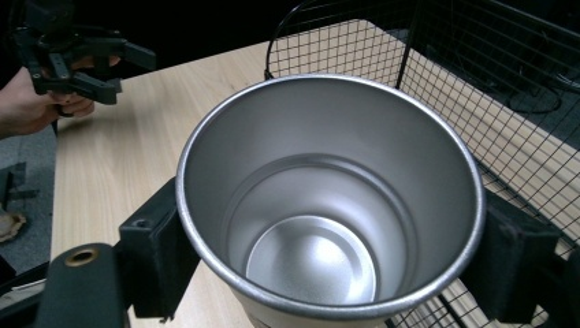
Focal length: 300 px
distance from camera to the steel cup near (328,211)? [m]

0.125 m

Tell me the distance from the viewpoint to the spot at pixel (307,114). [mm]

99 mm

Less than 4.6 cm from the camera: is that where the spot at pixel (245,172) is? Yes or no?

no

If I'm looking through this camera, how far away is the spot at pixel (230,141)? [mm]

91 mm

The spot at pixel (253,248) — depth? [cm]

12.0 cm

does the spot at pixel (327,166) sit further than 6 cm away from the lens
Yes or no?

yes

